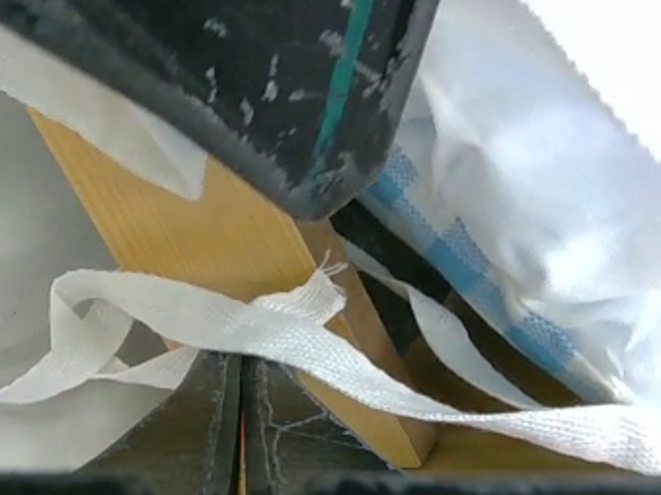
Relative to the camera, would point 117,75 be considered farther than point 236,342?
No

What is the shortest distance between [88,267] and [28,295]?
2.1 centimetres

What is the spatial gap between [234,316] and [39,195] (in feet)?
0.33

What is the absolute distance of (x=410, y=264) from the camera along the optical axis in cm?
14.7

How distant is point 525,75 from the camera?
112mm

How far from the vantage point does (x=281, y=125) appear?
80 mm

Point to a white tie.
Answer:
(116, 316)

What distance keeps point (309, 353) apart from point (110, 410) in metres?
0.10

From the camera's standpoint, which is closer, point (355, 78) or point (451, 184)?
point (355, 78)

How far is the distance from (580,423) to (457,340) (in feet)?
0.09

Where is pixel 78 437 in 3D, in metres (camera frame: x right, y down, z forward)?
(-0.067, 0.051, 0.197)

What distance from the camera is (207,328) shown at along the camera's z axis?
0.426 ft

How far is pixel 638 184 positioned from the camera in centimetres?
11.2

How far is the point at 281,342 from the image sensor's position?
12.5 centimetres

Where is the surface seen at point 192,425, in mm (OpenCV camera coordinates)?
(-17, 22, 91)

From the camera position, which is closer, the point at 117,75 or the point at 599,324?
the point at 117,75

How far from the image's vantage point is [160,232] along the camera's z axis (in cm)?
14.1

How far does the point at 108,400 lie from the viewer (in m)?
0.21
